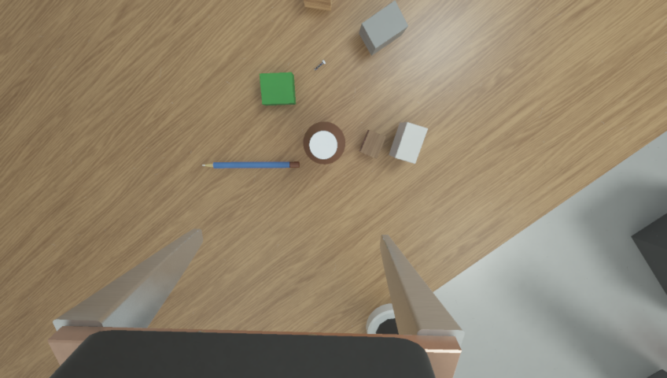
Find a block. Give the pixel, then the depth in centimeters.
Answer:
(372, 143), 39.4 centimeters

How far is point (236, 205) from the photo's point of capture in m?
0.433

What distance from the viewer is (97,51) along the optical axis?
1.256ft

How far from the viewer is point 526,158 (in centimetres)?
41.9

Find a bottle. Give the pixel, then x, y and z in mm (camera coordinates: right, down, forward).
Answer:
(324, 142), at (-10, -50, 297)

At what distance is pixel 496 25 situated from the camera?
1.242 feet

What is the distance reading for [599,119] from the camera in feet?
1.336

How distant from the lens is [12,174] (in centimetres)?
42.0

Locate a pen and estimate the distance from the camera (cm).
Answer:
[253, 164], 41.0 cm

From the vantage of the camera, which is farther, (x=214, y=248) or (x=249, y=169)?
(x=214, y=248)

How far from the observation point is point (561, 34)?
1.252 feet

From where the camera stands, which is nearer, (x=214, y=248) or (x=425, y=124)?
(x=425, y=124)

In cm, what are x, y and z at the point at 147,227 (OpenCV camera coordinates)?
(-29.9, 6.1, 44.0)

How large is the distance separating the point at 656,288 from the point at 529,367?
2.049 feet

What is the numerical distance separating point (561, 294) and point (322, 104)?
1.383 metres

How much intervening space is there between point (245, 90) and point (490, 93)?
35.6 centimetres

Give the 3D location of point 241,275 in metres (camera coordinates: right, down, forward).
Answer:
(-0.154, 0.145, 0.460)

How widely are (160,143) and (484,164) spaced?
1.614ft

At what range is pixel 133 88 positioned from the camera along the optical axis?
394 mm
